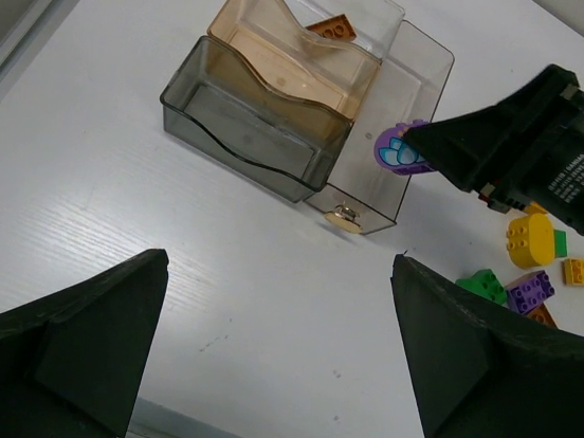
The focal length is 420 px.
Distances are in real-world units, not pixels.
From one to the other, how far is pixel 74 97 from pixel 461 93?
45.3cm

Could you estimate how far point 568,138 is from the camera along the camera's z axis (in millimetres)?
278

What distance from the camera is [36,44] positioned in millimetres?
387

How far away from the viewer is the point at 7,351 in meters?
0.068

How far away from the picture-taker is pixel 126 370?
0.380ft

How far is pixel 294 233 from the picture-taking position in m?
0.425

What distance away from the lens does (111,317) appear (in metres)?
0.106

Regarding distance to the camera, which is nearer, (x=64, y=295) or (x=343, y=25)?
(x=64, y=295)

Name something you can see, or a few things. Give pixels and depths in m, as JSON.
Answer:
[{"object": "orange lego", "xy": [331, 30], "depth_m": 0.473}, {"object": "small brass latch", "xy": [346, 217], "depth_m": 0.403}]

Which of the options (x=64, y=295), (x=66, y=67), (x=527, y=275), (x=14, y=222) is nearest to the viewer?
(x=64, y=295)

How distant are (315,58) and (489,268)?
0.317 meters

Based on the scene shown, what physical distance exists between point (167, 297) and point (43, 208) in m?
0.132

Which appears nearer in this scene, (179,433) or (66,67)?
(179,433)

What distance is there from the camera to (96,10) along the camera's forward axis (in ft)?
1.342

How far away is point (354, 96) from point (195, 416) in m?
0.348

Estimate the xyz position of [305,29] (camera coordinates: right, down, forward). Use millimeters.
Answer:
(14, -197, 427)

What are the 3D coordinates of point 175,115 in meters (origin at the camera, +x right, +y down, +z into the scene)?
(-0.101, -0.089, 0.358)

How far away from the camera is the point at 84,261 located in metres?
0.360
